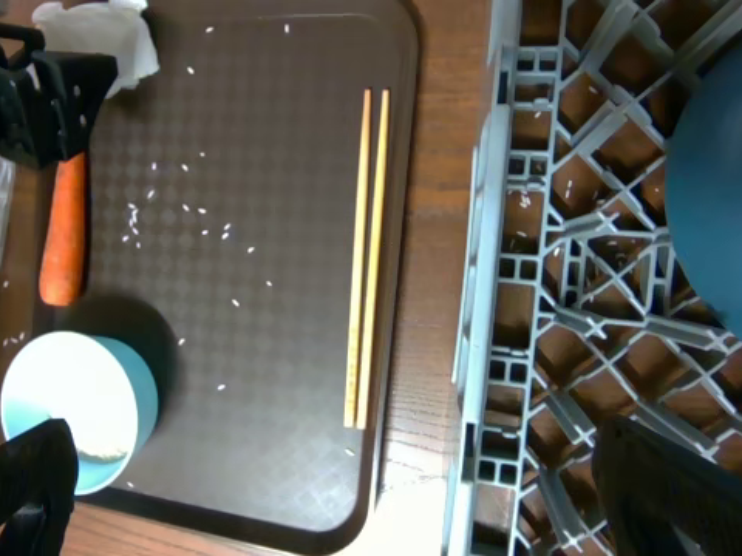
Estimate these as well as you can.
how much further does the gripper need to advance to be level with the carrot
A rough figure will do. Projected onto the approach axis, the distance from the fingertips to the carrot comes to 28 cm.
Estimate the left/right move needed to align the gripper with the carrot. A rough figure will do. To line the gripper up with the carrot, it needs to move 22 cm left.
